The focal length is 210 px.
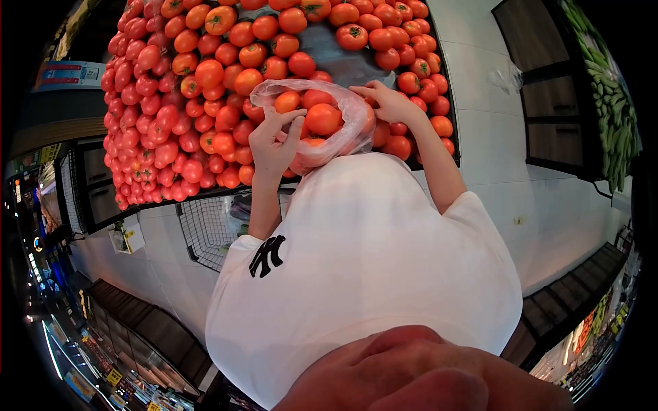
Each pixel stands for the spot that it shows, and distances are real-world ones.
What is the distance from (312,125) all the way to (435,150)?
0.25 meters

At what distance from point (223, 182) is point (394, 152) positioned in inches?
19.35

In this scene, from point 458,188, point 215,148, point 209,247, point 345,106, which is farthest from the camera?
point 209,247

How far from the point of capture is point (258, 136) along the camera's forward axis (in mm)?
292

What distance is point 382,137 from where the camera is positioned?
0.46 metres

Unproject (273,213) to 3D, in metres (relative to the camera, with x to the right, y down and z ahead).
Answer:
(-0.094, 0.018, 0.363)

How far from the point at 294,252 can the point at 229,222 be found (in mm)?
1130

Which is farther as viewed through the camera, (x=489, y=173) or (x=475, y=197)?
(x=489, y=173)

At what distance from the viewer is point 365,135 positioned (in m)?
0.43

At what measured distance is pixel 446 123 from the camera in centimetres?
48.2

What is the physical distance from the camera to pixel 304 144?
349 mm

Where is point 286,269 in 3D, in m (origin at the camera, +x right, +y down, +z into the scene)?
(-0.045, 0.075, 0.231)

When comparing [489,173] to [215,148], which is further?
[489,173]

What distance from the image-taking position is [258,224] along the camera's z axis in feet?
1.25

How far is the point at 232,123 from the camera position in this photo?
1.493ft

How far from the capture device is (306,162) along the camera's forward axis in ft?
1.29

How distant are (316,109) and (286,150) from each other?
13.6 centimetres

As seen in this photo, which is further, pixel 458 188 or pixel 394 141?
pixel 394 141

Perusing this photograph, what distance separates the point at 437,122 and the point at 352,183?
35.7 cm

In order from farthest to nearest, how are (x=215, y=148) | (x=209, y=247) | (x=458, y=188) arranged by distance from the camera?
(x=209, y=247)
(x=215, y=148)
(x=458, y=188)

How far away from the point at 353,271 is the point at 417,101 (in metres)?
0.47

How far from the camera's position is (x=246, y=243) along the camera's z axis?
0.39 metres

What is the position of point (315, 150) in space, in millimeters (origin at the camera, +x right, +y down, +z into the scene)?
(-18, -92, 358)
